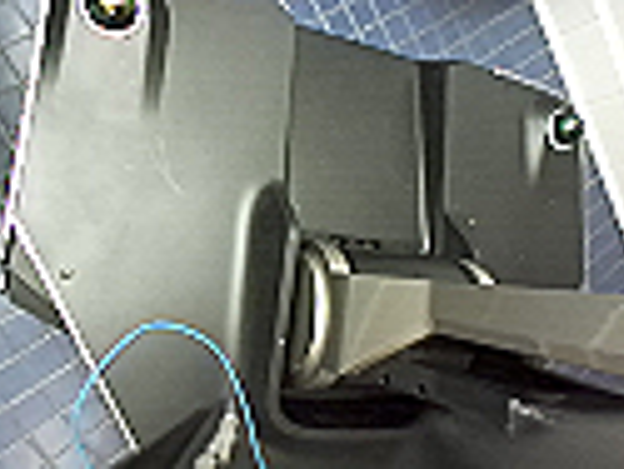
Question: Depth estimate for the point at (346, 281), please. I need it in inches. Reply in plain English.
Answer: In camera coordinates, the point at (346, 281) has a depth of 12.7 inches.

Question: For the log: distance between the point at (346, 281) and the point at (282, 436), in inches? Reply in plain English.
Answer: The distance separating the point at (346, 281) and the point at (282, 436) is roughly 6.8 inches.

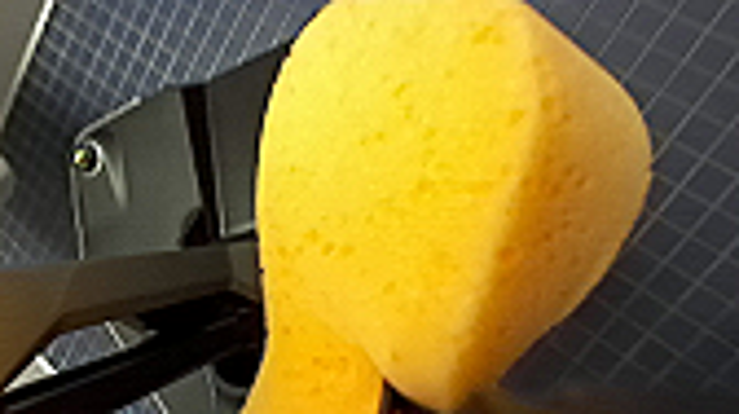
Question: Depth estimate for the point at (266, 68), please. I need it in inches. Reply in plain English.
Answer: In camera coordinates, the point at (266, 68) has a depth of 20.8 inches.

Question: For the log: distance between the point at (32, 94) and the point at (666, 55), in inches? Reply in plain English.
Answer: The distance separating the point at (32, 94) and the point at (666, 55) is roughly 54.2 inches.

